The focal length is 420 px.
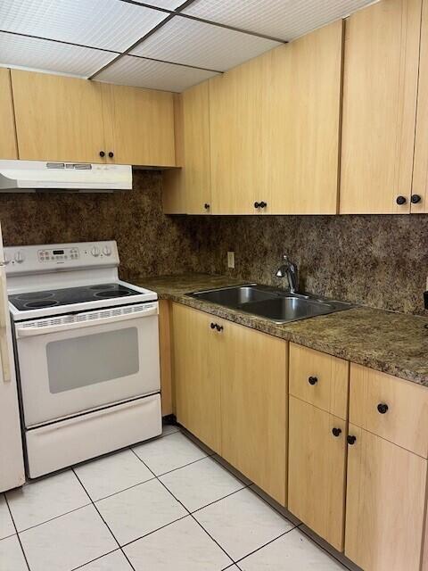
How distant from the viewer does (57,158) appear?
235 centimetres

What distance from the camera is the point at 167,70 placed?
2.29 metres

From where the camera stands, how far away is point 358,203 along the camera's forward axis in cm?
168

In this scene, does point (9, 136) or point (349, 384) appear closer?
point (349, 384)

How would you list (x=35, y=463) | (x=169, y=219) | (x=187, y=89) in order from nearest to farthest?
(x=35, y=463)
(x=187, y=89)
(x=169, y=219)

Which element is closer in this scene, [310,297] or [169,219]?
[310,297]

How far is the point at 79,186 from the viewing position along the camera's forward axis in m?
2.29

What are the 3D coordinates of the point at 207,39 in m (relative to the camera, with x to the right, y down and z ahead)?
(-0.03, -1.09, 1.88)

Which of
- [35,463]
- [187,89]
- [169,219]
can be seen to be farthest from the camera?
[169,219]

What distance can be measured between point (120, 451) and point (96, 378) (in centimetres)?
49

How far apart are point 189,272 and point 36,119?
1.44 m

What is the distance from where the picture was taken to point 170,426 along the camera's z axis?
2.69 metres

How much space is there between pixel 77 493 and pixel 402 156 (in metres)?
2.05

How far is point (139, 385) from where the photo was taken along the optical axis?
2.40 meters

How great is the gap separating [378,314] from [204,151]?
1374mm

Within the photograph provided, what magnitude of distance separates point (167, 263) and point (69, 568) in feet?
6.45

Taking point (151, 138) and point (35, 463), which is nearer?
point (35, 463)

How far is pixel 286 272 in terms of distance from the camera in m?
2.34

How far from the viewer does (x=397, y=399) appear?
4.25 ft

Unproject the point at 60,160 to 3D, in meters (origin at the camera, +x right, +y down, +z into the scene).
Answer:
(-0.86, -0.70, 2.36)

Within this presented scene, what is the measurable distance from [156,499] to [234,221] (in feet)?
5.63

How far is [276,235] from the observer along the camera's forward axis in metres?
2.51

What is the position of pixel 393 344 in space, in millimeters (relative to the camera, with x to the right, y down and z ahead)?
(620, 205, 1463)
